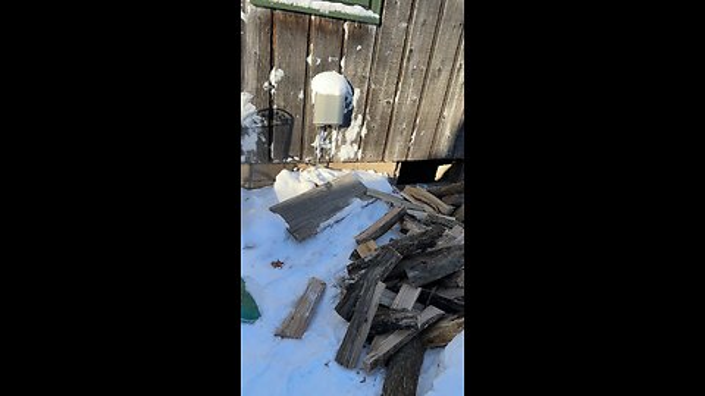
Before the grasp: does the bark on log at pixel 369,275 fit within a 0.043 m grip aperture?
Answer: no
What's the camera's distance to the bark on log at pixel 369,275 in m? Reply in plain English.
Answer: As far as I can tell, the bark on log at pixel 369,275 is 2.51 m from the camera.
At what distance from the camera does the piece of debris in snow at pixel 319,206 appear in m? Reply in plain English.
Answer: The camera is separated from the piece of debris in snow at pixel 319,206 by 3.04 m.
